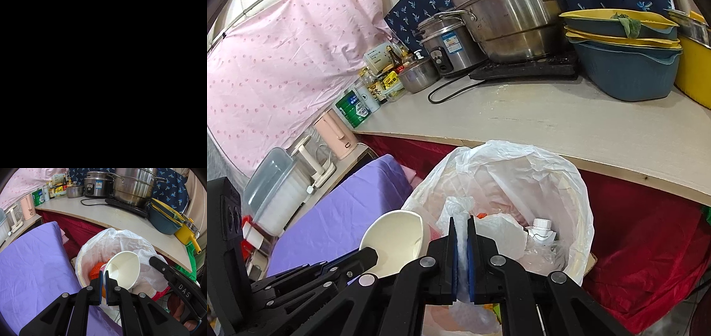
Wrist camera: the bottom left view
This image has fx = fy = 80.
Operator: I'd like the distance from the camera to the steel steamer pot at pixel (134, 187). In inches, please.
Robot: 11.5 in
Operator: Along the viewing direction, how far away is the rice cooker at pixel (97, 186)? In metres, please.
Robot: 0.459 m
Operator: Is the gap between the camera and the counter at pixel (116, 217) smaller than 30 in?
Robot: yes
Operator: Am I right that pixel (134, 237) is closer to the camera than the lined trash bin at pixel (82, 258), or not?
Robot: no
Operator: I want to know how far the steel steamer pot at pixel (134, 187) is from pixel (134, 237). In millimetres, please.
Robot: 300 mm
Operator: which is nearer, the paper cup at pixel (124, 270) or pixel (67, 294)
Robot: pixel (67, 294)
